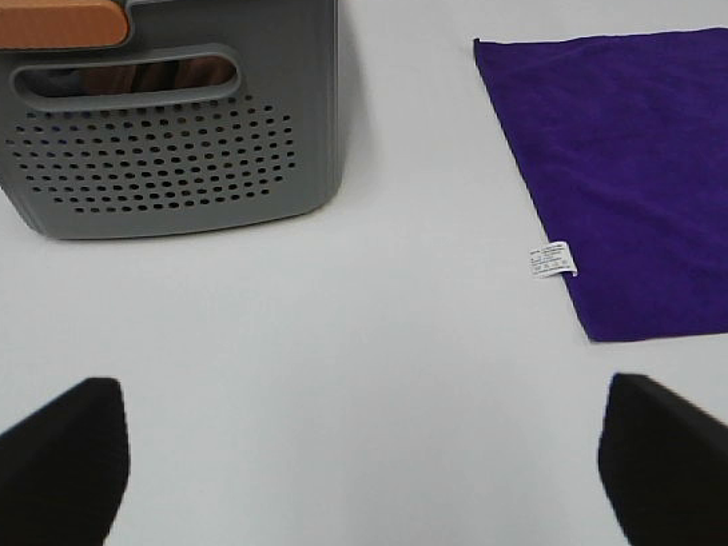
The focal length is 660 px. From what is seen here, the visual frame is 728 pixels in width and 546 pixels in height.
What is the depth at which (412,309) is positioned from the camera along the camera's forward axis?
433mm

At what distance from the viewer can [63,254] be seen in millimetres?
461

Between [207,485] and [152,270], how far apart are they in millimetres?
159

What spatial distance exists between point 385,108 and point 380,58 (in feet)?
0.24

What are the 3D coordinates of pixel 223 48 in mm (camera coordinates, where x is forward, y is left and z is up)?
(344, 74, 118)

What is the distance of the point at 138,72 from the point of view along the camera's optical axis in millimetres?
371

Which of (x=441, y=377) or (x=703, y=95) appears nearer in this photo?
(x=441, y=377)

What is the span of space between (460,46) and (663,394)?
1.833 feet

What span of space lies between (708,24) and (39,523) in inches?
28.15

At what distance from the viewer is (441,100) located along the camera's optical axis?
56.6 cm

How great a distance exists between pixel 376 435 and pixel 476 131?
278mm

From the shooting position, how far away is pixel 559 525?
1.149 ft

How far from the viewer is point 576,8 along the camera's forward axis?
0.65 m

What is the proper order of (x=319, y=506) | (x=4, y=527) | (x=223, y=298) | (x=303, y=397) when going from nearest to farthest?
(x=4, y=527), (x=319, y=506), (x=303, y=397), (x=223, y=298)

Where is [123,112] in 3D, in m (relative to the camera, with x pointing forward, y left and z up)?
(0.368, 0.134, 0.090)

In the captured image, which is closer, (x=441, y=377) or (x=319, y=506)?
(x=319, y=506)

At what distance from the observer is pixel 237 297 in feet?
1.44

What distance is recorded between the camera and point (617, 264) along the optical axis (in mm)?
456

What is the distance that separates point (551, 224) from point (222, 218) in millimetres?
235

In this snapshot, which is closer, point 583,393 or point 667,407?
point 667,407

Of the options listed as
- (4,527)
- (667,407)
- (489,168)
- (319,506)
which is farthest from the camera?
(489,168)

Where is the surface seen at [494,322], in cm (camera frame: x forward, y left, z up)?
(42.8, -8.5, -3.2)

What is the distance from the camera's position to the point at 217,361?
0.41 meters
